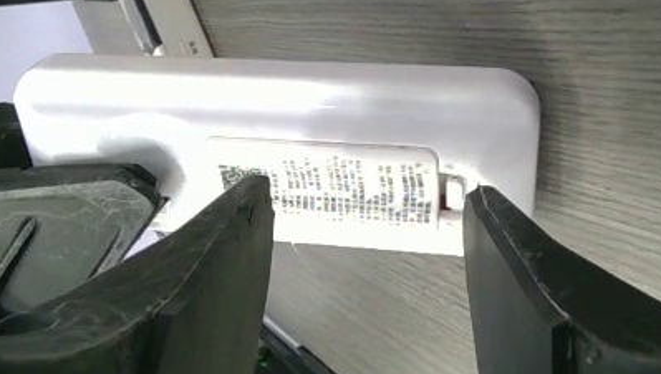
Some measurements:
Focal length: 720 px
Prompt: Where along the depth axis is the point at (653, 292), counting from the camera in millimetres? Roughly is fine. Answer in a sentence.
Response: Seen from the camera, the point at (653, 292) lies at a depth of 164 mm.

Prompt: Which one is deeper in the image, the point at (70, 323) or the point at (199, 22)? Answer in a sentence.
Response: Given the point at (199, 22) and the point at (70, 323), the farther one from the lens is the point at (199, 22).

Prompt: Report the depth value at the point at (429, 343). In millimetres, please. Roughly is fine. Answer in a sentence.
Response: In camera coordinates, the point at (429, 343) has a depth of 295 mm.

